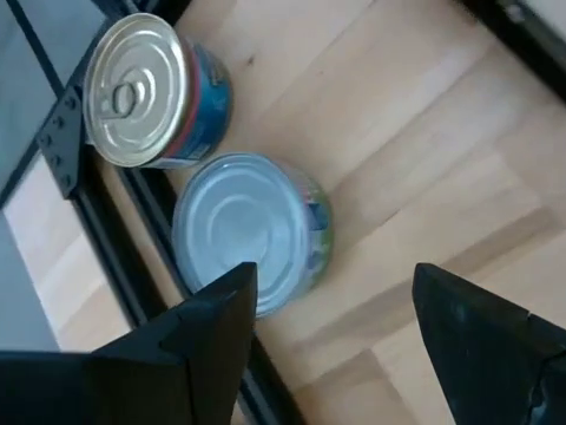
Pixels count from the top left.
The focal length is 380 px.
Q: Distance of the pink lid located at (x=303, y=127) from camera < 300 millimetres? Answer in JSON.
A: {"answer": null}
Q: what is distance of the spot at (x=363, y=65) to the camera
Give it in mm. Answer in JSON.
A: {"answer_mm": 195}
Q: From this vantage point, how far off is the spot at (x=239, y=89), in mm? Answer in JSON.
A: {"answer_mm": 233}
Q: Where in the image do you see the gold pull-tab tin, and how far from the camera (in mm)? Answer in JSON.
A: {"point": [142, 92], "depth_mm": 215}
